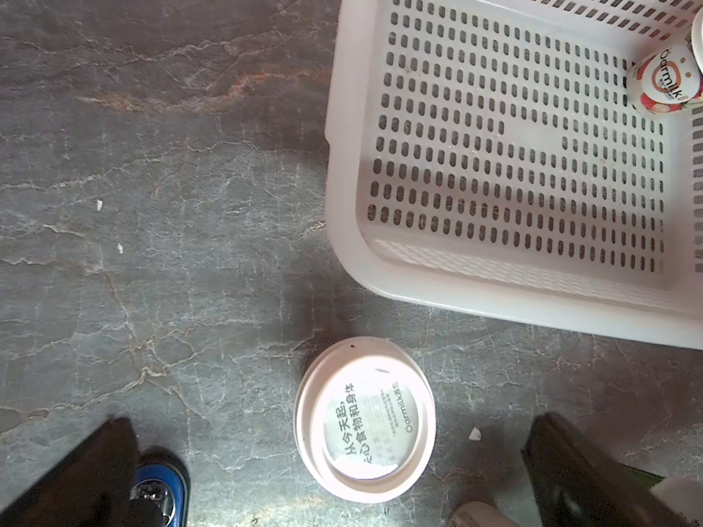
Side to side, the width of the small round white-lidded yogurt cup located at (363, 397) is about 2.7 inches.
